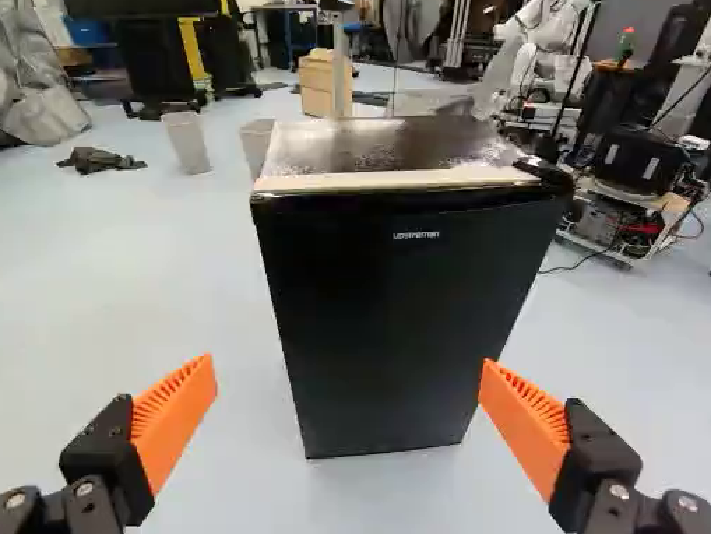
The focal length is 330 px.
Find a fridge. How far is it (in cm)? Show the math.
Position in the image: (394, 278)
Edges: (270, 292), (535, 275)
Size in the image = sqrt((535 - 270)^2 + (292 - 275)^2) = 266 px
Real size: about 45.3 cm
Distance = focal length * real size / size in the image = 330 * 45.3 / 266 = 56.2 cm
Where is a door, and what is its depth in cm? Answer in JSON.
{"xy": [373, 362], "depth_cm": 69.3}
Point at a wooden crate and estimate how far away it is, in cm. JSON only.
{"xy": [321, 87], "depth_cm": 351.4}
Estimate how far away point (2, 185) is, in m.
2.506
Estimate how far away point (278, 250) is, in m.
0.504
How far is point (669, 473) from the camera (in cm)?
92.5
